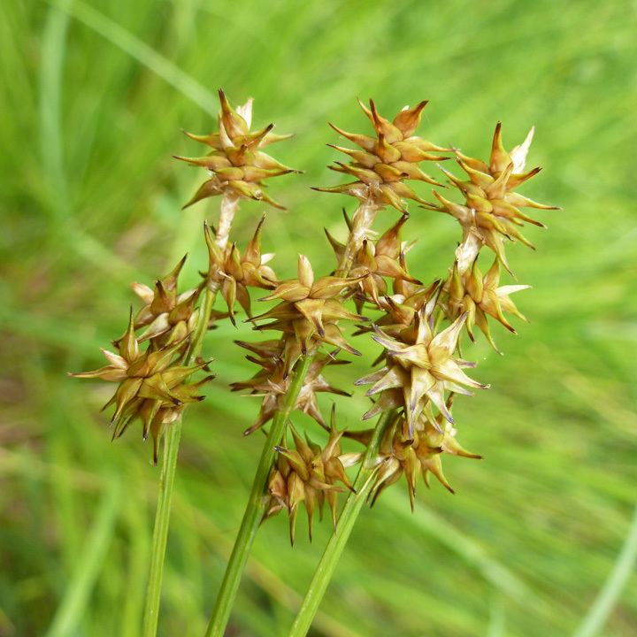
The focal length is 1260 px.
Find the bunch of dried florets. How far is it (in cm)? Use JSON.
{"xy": [186, 309], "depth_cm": 8.2}
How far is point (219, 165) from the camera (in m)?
0.083
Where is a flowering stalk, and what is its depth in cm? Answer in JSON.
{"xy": [422, 314], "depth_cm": 7.8}
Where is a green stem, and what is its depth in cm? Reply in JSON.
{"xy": [174, 441], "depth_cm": 8.1}
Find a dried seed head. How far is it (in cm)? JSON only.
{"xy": [147, 384], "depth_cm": 7.9}
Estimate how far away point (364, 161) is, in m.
0.081
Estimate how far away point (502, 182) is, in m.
0.080
